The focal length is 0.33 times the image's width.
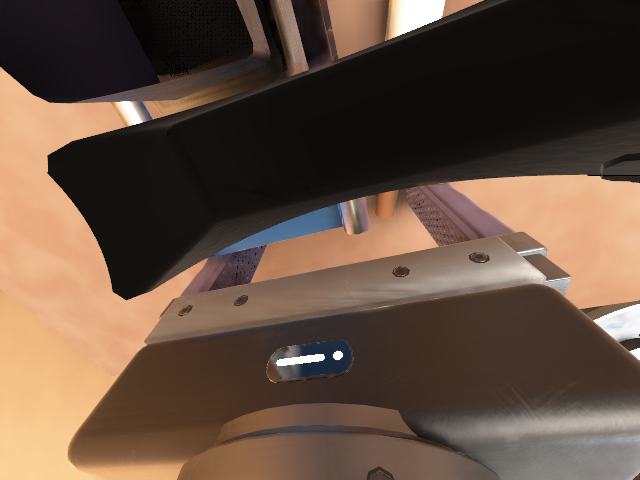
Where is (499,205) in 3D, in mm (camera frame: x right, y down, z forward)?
(136, -26, 178)

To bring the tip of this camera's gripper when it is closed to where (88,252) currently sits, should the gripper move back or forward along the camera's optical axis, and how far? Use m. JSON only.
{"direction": "forward", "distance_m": 0.034}

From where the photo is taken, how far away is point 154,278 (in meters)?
0.017

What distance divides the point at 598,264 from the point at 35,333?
0.619 m

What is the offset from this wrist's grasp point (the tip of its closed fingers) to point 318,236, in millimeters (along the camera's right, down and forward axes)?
(-11, 24, 15)

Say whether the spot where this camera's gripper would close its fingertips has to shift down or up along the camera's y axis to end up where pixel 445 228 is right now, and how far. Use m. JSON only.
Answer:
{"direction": "down", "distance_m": 0.021}

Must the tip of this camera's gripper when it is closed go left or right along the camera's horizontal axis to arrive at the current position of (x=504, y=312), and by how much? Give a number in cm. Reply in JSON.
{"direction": "right", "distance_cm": 2.8}

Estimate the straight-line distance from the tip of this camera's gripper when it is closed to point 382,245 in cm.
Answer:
5.6

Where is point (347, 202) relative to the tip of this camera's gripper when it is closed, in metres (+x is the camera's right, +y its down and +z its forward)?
(0.001, 0.011, -0.087)

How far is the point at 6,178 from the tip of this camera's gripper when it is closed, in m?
0.256

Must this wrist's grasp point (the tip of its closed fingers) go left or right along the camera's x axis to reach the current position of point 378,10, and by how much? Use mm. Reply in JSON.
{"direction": "right", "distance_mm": 21}

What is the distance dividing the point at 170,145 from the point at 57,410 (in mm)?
491

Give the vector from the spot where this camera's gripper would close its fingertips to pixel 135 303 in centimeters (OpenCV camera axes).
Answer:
(-20.6, 9.4, 6.7)

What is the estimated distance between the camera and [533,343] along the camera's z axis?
4.2 centimetres

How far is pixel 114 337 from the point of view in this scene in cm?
28.3

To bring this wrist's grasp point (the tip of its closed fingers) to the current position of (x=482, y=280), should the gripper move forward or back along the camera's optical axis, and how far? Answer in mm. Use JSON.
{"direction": "back", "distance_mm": 126}

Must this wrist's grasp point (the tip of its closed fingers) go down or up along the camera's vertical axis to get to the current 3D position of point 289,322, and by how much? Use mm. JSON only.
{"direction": "down", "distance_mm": 49}

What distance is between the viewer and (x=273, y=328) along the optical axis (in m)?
0.061

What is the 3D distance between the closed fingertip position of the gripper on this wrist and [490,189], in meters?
0.116

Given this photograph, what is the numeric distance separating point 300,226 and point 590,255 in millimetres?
251
